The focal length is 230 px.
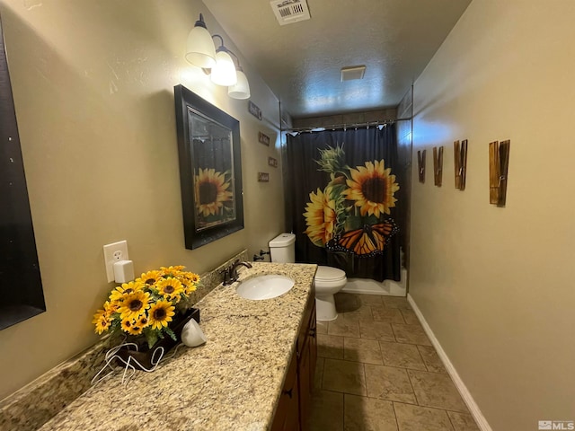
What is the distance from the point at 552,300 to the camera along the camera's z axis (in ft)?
2.72

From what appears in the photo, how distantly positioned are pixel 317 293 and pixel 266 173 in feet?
4.08

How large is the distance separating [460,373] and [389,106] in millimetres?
2879

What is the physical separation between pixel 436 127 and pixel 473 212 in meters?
0.87

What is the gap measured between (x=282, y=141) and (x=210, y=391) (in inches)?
101

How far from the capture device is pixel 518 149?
0.98 meters

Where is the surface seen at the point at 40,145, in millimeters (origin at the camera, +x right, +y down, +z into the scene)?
(-619, -175, 585)

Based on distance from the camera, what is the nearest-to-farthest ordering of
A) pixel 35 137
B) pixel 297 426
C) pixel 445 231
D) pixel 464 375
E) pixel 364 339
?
pixel 35 137
pixel 297 426
pixel 464 375
pixel 445 231
pixel 364 339

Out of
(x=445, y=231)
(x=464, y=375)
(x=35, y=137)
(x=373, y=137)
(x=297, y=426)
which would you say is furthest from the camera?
(x=373, y=137)

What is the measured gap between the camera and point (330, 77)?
2.17 m

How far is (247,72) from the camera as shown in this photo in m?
1.87

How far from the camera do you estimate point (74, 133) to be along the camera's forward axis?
66 cm

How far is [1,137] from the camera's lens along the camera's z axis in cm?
50

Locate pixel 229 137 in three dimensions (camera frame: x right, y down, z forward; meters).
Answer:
(-0.37, -0.49, 1.47)

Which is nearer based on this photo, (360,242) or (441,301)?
(441,301)

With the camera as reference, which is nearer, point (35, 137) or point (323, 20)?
point (35, 137)

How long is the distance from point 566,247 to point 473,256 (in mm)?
576

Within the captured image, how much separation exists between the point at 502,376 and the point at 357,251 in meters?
1.67

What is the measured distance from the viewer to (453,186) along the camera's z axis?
1.57 m

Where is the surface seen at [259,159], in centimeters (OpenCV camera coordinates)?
(-25, -50, 206)

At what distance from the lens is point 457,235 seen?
151 centimetres

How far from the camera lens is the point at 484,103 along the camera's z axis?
1.21 m

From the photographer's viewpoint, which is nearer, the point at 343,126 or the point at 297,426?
the point at 297,426
